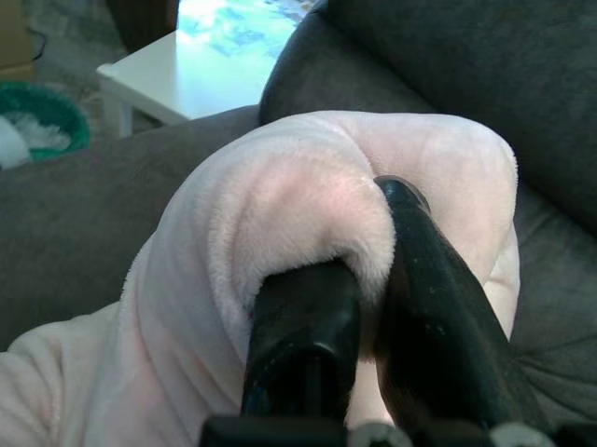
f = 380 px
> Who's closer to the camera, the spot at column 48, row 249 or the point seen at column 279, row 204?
The point seen at column 279, row 204
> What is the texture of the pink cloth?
It looks soft and fuzzy, like plush fleece.
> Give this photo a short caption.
Black gripper holding pale pink fabric
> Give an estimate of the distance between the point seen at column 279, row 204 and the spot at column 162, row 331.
Approx. 0.064 m
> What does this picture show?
A black gripper is pinching a soft, pale pink cloth over a dark grey sofa, with a white table and a green bin in the background.
